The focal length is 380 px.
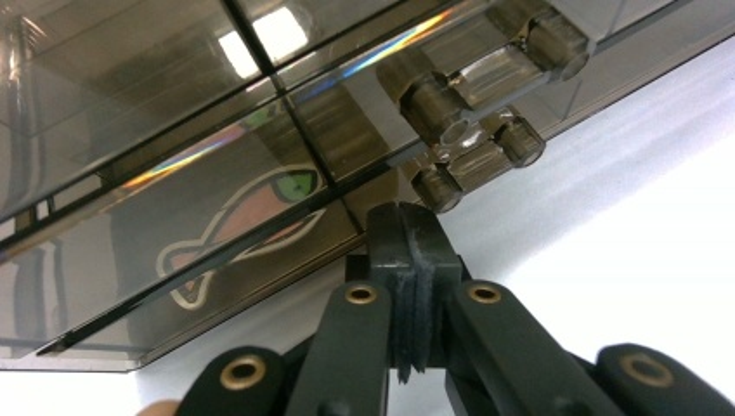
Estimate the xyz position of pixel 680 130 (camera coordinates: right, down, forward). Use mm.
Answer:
(100, -25, 120)

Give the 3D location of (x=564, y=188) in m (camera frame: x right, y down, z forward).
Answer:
(0.061, -0.006, 0.117)

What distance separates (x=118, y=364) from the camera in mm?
105

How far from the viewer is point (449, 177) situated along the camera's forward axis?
3.60 inches

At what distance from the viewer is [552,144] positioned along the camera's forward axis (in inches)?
4.85

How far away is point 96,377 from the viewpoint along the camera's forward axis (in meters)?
0.118

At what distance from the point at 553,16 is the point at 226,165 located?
0.066 metres

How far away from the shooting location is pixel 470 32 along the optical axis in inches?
2.61

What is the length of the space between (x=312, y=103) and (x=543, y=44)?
1.73 inches

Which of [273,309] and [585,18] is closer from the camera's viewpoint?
[585,18]

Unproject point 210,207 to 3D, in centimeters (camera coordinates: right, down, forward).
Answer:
(-3.1, 0.0, 7.4)

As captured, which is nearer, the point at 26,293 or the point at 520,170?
the point at 26,293

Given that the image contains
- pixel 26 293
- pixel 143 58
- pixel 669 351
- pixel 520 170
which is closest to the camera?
pixel 143 58

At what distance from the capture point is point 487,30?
0.068 metres

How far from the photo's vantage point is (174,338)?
11.2 cm

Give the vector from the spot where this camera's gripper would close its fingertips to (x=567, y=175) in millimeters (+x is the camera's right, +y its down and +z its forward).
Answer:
(54, -18, 5)

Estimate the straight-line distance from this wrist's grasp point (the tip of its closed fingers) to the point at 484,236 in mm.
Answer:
27

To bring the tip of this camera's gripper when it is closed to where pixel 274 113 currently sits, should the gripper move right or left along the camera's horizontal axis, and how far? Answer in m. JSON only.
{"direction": "left", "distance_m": 0.025}

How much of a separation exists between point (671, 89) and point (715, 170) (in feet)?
0.102

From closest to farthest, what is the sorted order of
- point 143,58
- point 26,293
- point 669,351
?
point 143,58 < point 26,293 < point 669,351

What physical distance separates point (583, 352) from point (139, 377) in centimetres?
12.9

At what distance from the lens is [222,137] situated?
0.205ft

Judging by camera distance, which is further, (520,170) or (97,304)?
(520,170)

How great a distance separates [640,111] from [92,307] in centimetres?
16.6

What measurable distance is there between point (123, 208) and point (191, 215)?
0.039 feet

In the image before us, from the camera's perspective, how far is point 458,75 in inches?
2.81

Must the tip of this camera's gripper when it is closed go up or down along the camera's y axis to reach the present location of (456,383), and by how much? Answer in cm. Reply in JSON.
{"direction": "down", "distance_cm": 2.5}
